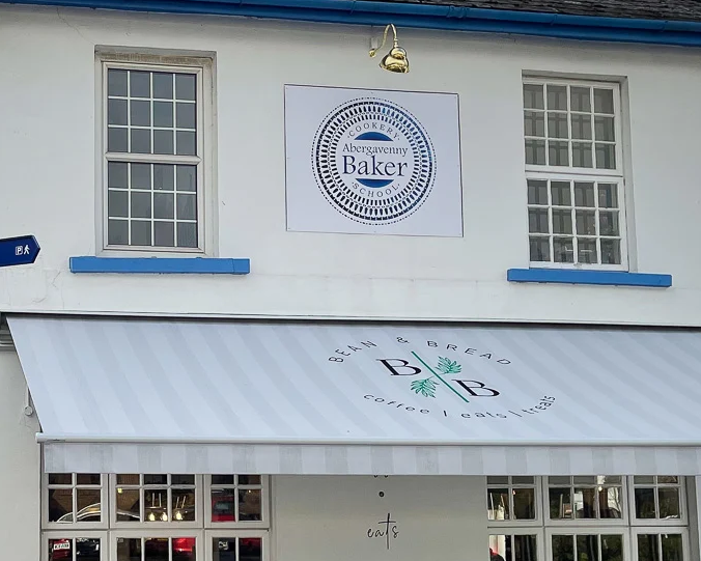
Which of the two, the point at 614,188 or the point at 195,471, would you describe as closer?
the point at 195,471

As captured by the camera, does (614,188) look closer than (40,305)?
No

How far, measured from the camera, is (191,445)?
929cm

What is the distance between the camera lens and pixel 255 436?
372 inches

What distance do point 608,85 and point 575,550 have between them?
15.2ft

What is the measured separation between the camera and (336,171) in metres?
12.3

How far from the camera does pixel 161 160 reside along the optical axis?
11915mm

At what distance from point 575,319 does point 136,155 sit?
4.44 m

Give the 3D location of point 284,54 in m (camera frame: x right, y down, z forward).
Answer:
(-0.63, -2.10, 12.30)

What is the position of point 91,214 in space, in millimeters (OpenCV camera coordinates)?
(-2305, -595, 11491)

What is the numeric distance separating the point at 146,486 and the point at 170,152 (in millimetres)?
3079

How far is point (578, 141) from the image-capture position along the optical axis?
13319mm

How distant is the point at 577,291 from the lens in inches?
503

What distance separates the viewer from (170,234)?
39.1ft

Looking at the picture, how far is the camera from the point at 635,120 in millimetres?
13309

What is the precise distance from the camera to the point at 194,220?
12.0 metres

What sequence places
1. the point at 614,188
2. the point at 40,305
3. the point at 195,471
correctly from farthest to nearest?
the point at 614,188, the point at 40,305, the point at 195,471

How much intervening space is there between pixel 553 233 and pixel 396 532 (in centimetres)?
341

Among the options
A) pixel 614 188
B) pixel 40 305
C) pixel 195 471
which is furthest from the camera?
pixel 614 188

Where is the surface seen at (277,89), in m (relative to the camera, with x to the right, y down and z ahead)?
(-0.69, -1.76, 12.20)

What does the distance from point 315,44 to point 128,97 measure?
6.07 feet

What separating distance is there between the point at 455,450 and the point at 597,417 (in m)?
1.46
